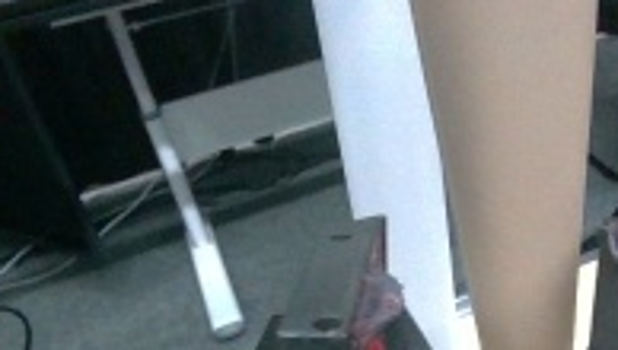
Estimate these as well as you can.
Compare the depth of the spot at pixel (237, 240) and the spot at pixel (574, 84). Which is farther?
the spot at pixel (237, 240)
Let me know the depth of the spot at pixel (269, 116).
5.6 ft
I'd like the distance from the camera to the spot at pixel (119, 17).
5.2 ft
